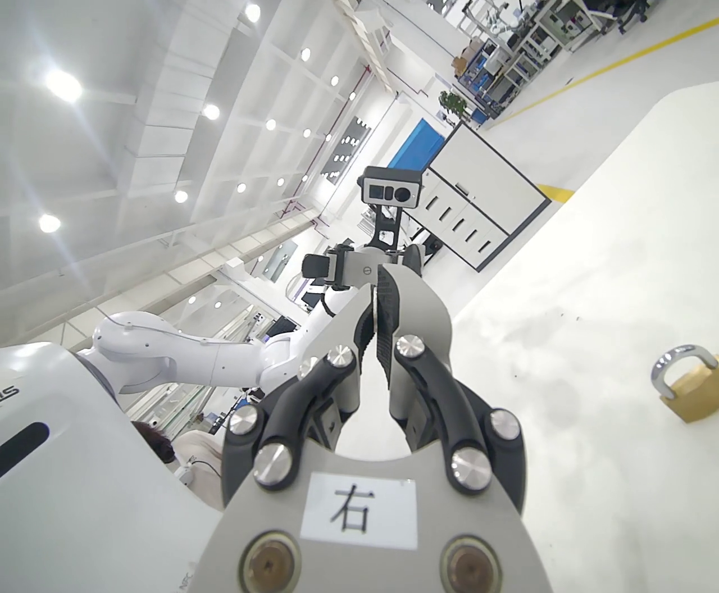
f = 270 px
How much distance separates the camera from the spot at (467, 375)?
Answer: 1.3 ft
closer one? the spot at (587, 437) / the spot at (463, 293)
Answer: the spot at (587, 437)
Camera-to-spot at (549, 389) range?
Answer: 0.9 ft
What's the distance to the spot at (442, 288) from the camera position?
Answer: 8.7 ft
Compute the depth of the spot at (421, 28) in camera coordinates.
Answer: 14.5 ft
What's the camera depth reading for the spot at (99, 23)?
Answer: 6.0 ft
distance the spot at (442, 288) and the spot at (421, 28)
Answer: 15.2 ft
